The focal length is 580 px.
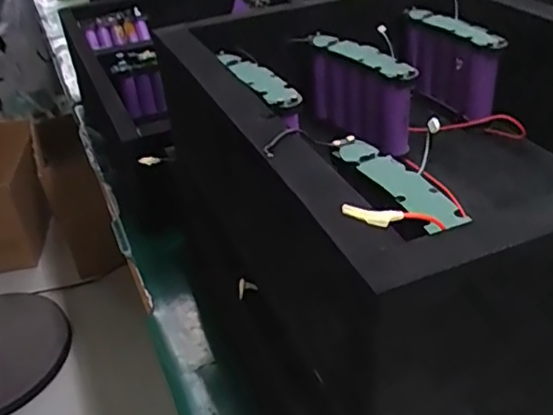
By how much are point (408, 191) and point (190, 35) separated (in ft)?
0.803

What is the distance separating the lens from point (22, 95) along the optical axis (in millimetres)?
2043

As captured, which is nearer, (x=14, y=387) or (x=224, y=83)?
(x=224, y=83)

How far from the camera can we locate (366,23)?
525 mm

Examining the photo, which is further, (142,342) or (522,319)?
(142,342)

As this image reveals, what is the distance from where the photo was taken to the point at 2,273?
168.6cm

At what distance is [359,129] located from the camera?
48.0 cm

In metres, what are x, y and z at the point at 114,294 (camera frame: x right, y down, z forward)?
(-0.407, 0.219, 1.465)

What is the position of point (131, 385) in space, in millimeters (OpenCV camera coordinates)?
(-364, 446, 1462)

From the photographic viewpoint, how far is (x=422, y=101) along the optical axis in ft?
1.802

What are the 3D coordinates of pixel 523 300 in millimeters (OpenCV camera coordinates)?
(102, 38, 240)

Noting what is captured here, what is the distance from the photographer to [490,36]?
0.460 meters

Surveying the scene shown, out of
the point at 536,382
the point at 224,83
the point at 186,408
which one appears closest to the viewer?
the point at 536,382

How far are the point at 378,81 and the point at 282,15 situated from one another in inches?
4.38

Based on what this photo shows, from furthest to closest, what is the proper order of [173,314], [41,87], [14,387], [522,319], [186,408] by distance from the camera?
[41,87], [14,387], [173,314], [186,408], [522,319]

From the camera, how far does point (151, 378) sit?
147.5cm

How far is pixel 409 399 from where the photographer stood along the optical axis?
25.3cm

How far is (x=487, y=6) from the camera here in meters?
0.477

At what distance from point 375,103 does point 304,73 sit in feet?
0.288

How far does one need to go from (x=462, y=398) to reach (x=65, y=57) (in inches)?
34.97

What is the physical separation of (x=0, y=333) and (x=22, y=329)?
2.19 inches

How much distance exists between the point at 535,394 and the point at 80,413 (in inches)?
53.79
